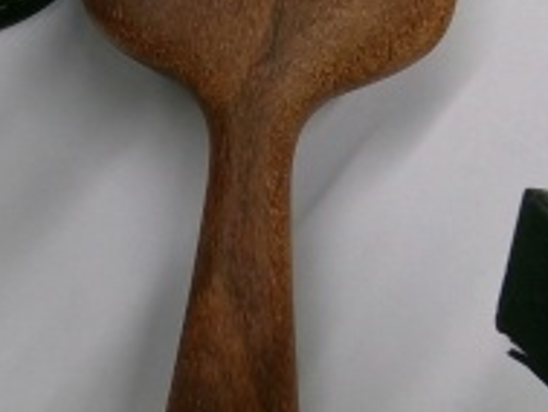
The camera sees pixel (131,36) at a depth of 13.0 centimeters.
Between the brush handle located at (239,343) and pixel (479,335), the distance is 6.3 centimeters.
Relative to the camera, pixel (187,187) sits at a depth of 15.6 centimeters.
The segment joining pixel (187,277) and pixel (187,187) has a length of 2.2 centimeters.
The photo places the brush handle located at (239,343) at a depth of 12.5 centimeters.
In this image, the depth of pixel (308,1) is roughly 12.9 centimeters.
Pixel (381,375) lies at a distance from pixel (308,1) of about 8.5 centimeters.
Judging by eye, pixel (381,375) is 15.2 centimeters from the camera.
